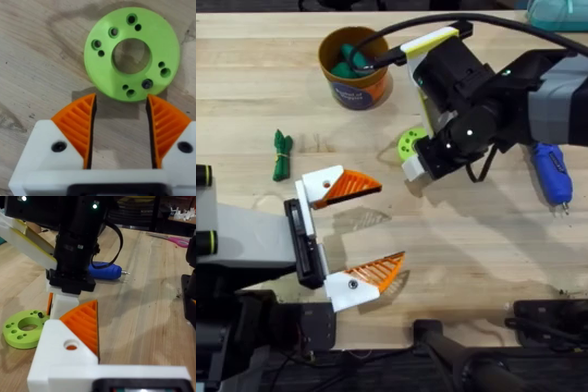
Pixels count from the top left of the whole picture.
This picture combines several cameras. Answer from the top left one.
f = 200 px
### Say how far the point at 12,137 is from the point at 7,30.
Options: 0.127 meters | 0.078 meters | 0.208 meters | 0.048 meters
0.127 meters

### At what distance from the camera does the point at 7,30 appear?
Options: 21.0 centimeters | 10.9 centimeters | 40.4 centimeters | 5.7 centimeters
21.0 centimeters

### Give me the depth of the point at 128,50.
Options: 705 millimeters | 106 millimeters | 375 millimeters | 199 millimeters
199 millimeters

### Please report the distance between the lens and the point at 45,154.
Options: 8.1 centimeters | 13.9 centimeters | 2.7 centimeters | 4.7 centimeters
13.9 centimeters

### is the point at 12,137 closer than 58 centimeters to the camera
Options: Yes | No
Yes

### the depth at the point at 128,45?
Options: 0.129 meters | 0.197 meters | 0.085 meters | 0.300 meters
0.197 meters

